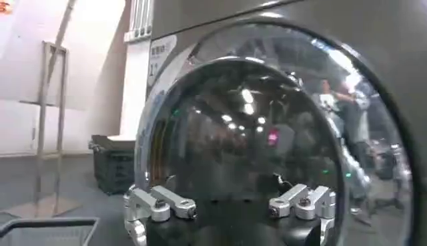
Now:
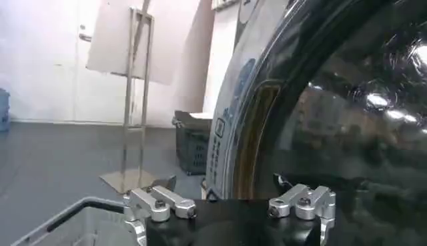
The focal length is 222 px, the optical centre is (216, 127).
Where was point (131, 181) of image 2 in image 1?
[47, 210]
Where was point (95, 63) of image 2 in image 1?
[2, 92]
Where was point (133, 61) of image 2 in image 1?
[46, 89]
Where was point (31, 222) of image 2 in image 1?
out of view
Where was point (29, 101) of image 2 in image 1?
out of view
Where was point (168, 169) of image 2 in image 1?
[87, 193]
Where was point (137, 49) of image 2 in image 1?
[50, 78]
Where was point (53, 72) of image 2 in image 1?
out of view
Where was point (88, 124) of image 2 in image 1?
out of view
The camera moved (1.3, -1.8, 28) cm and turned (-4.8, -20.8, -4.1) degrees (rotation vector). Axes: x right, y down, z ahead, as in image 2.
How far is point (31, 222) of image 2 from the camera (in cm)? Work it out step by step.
In image 1: out of view, so can't triangulate
Depth: about 90.2 cm
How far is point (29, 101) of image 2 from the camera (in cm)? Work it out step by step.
In image 1: out of view, so can't triangulate
Depth: about 249.7 cm
